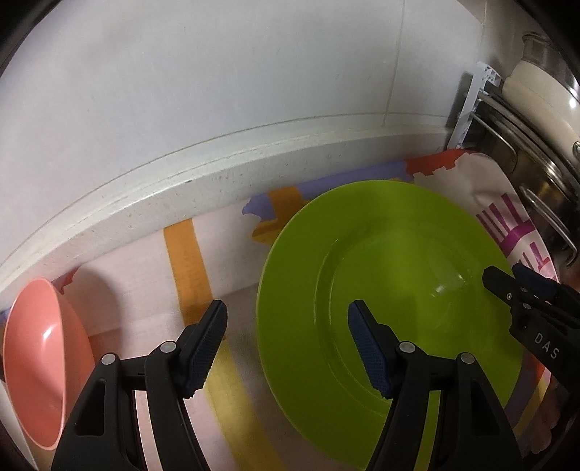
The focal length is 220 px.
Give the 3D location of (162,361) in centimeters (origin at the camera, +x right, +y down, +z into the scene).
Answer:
(-4.4, 4.0, 6.2)

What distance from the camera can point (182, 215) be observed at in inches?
6.21

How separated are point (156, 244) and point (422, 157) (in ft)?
0.960

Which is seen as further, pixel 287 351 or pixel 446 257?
pixel 446 257

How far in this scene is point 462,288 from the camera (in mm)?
132

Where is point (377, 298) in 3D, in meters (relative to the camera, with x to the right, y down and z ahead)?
(0.058, 0.034, 0.134)

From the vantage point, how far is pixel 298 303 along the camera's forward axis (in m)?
0.120

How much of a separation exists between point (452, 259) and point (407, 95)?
16.8 cm

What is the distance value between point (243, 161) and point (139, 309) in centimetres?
13.1

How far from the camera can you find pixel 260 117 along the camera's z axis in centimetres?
14.3

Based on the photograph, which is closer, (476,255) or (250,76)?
(250,76)

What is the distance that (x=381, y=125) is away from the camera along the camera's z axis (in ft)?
0.607

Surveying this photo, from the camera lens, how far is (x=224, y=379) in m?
0.108

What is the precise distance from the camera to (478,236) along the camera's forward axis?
0.141 metres

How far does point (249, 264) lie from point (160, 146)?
106mm

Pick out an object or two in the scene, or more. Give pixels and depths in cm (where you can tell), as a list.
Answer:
- ledge [218, 174]: 15.1 cm
- lime green plate [392, 290]: 13.6 cm
- pink bowl [36, 366]

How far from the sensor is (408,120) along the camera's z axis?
192mm
